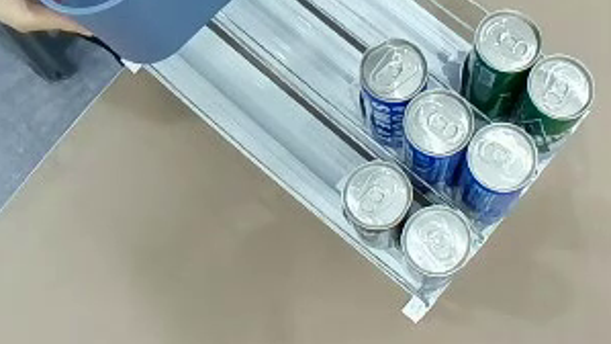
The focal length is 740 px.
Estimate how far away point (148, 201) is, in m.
0.66
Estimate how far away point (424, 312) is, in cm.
63.9
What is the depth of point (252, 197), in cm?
66.4
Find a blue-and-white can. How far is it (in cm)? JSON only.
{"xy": [440, 119], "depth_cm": 53.3}
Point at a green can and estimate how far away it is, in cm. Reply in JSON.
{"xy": [507, 39], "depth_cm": 55.0}
